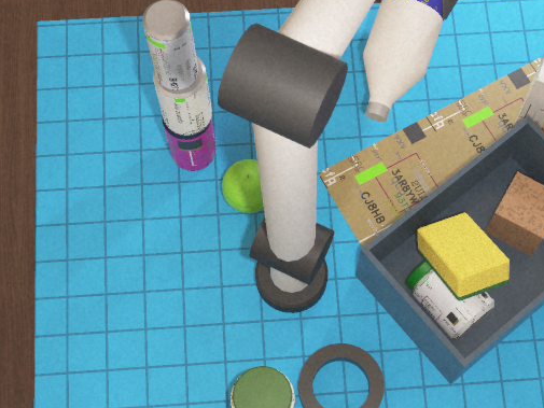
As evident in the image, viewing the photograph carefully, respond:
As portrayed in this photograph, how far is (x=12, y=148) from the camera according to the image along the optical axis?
229.2 centimetres

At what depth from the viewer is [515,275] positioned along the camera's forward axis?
150.1 centimetres

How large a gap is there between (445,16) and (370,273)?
355 mm

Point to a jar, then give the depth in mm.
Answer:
[263,402], 1339 mm

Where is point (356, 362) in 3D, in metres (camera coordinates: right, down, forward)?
(0.113, 0.213, 1.446)

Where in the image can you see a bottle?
[403, 40]

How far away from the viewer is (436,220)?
5.021ft

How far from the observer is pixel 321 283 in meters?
1.47

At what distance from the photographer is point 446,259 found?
1.37 metres

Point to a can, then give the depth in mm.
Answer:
[170,43], 1223 mm

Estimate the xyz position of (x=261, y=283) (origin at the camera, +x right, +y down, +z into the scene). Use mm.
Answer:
(-15, 108, 1469)

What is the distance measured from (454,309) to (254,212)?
1.019ft

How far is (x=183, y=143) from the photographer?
146.7 centimetres

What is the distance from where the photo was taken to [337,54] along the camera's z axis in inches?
36.37

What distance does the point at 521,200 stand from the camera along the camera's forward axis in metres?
1.45

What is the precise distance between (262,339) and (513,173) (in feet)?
1.43

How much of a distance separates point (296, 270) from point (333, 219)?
22.5 cm
